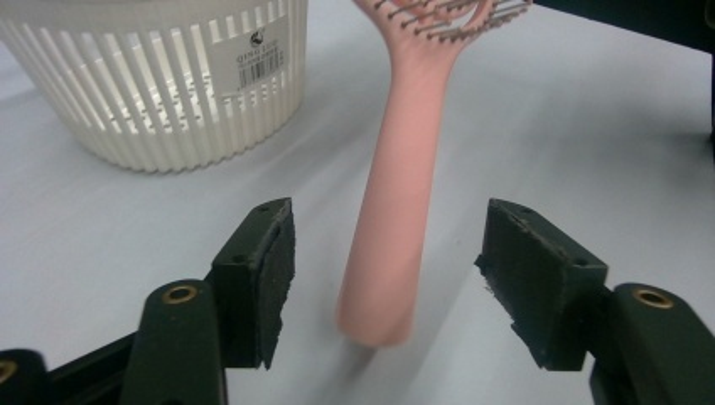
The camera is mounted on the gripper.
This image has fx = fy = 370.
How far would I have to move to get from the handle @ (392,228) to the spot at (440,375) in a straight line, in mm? 72
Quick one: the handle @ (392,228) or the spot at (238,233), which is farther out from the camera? handle @ (392,228)
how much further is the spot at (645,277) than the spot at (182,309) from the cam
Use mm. 135
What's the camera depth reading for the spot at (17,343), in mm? 145
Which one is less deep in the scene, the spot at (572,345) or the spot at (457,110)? spot at (572,345)
